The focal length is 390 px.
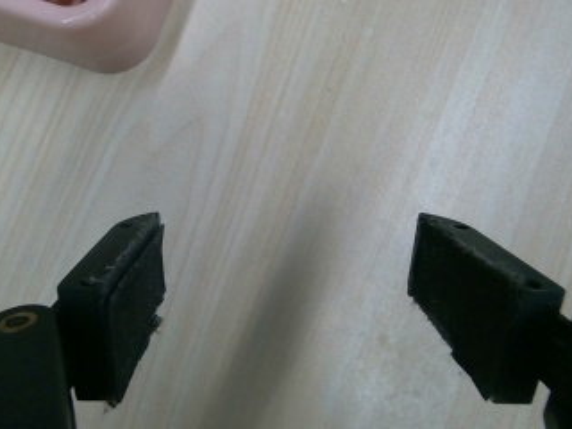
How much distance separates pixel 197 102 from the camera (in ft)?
0.502

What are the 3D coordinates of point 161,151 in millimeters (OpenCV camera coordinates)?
(-50, -25, 151)

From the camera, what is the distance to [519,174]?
0.158 metres

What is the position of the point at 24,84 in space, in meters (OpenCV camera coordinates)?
(-0.108, -0.053, 0.150)

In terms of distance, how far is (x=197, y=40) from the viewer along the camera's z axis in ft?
0.506

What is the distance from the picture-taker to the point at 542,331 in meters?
0.071

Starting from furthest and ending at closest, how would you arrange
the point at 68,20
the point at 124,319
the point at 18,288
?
the point at 18,288 > the point at 68,20 > the point at 124,319

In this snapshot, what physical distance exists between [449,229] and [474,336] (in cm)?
2.4

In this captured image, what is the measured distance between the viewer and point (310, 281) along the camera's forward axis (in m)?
0.152

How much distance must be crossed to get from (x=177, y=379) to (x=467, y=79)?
0.164 metres

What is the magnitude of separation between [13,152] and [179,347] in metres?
0.104

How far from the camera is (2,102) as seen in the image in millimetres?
149

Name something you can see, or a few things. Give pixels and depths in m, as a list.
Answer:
- pink tray [67, 31]: 0.122 m

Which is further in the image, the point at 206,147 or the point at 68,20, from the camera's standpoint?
the point at 206,147

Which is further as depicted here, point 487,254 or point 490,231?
point 490,231

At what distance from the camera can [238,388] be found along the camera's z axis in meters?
0.149

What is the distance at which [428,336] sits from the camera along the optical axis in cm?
15.3

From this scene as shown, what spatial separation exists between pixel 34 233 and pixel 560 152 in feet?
0.687
